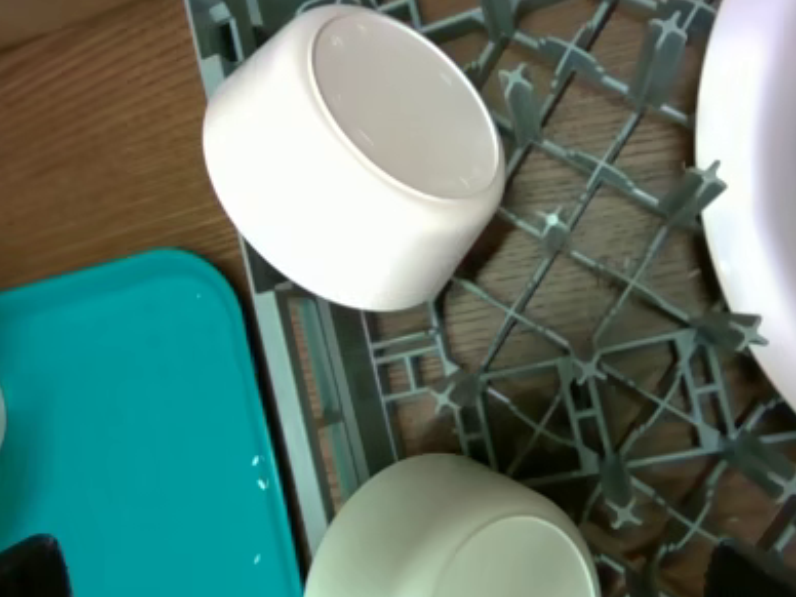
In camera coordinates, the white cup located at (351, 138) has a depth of 20.9 cm.
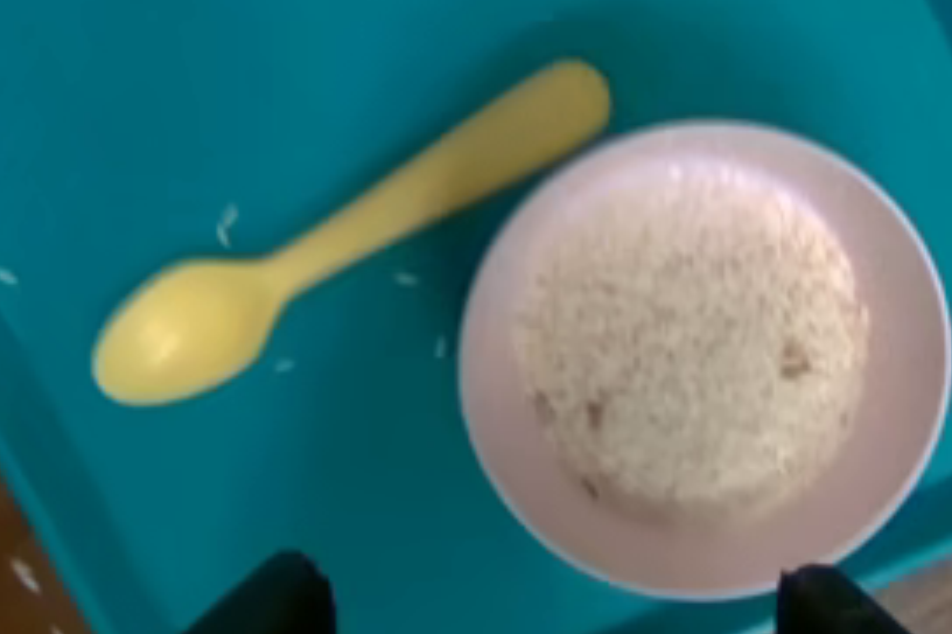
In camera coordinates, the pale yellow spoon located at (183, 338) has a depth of 30.6 cm.
